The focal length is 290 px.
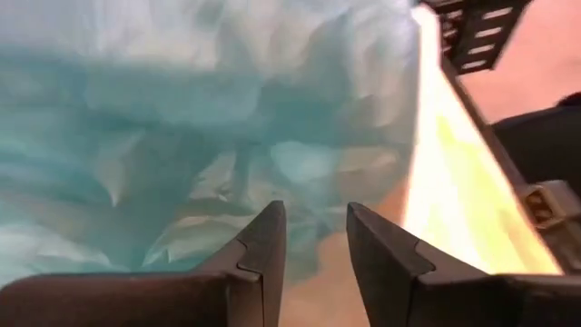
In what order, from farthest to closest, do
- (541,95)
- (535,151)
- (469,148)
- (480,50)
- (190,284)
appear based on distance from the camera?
(541,95), (480,50), (535,151), (469,148), (190,284)

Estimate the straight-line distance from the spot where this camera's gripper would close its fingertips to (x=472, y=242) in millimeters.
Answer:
346

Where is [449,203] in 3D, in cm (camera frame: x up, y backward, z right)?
(-5.1, -39.8, 21.4)

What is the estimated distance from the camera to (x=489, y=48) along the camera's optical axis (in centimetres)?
66.1

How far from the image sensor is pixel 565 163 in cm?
52.6

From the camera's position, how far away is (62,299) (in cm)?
3.4

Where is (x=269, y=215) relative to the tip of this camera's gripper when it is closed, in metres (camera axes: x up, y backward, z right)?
(0.004, 0.020, -0.017)

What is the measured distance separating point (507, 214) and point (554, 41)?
1.60 m

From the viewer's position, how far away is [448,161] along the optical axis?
0.43 meters

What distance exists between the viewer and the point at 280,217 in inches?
3.54

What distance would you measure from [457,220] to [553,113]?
0.39 metres

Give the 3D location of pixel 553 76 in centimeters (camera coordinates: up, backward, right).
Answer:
(40.8, -132.0, 118.3)

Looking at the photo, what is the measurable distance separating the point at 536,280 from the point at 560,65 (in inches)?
72.58

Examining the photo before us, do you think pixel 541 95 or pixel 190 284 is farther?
pixel 541 95

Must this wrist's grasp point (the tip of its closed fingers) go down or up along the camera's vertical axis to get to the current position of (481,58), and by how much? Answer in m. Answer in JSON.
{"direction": "up", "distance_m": 0.273}

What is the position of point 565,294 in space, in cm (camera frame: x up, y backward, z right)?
(-1.6, -3.6, 3.3)

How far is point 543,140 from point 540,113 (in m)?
0.08

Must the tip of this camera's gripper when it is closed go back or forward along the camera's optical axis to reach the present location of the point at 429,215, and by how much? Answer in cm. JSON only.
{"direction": "forward", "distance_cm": 28.5}

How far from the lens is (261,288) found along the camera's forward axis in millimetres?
64

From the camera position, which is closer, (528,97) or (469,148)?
(469,148)

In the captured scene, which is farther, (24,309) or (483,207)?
(483,207)

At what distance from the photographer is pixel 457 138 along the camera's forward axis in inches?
17.55

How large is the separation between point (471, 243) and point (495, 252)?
2.7 cm

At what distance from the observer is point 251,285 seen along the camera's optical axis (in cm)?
5.4

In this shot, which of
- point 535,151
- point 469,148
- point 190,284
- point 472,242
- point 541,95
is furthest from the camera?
point 541,95

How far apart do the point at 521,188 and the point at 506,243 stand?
0.266 ft

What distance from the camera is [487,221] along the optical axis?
37.8 centimetres
